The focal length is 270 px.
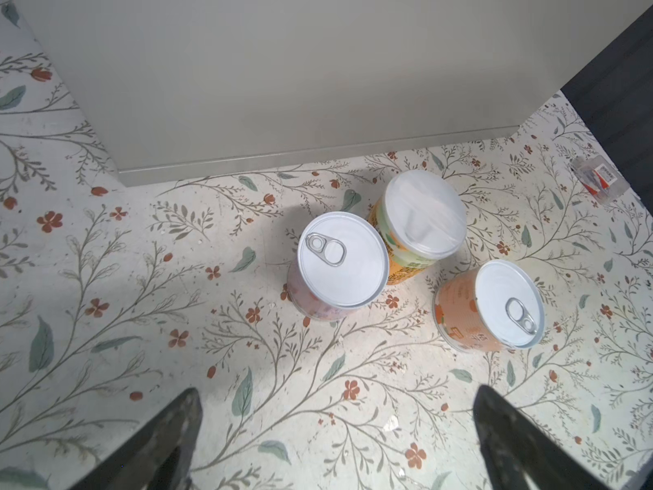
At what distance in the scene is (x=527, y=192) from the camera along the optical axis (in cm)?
40.0

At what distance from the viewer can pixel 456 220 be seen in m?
0.222

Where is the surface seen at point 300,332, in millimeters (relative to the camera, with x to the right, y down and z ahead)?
(-22, 72, 245)

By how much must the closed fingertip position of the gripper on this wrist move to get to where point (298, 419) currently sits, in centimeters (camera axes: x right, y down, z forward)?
(-2.5, 7.8, 12.5)

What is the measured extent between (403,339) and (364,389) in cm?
5.9

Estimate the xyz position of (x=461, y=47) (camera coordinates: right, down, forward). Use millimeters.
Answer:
(121, -165, 241)

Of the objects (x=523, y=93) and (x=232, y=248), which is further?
(x=523, y=93)

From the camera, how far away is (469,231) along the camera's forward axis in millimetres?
342

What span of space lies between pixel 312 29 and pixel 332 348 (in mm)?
230

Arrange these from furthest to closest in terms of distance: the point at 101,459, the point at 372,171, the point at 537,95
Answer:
the point at 537,95 > the point at 372,171 > the point at 101,459

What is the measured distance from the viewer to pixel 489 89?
12.24 inches

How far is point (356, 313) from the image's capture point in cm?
26.4

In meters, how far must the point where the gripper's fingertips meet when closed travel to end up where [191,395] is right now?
0.047

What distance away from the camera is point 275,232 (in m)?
0.275

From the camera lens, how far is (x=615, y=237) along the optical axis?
41.4 cm

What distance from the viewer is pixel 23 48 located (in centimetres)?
27.8

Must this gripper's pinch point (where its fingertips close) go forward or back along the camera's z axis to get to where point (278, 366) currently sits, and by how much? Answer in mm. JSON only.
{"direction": "forward", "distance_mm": 136}

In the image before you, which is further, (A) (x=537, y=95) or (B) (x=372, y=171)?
(A) (x=537, y=95)

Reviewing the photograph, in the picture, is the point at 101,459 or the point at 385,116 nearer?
the point at 101,459

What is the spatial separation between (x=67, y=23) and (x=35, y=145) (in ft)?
0.528

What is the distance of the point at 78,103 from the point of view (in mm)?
179

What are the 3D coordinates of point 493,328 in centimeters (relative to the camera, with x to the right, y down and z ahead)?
(14.1, 6.6, 22.6)

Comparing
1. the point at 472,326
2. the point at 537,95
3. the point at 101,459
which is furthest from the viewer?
the point at 537,95

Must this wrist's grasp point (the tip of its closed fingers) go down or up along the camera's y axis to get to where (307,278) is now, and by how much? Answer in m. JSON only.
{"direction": "up", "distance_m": 0.028}

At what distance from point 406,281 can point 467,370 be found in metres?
0.101

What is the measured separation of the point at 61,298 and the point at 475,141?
0.504 metres

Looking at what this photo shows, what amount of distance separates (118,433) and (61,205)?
0.174 metres
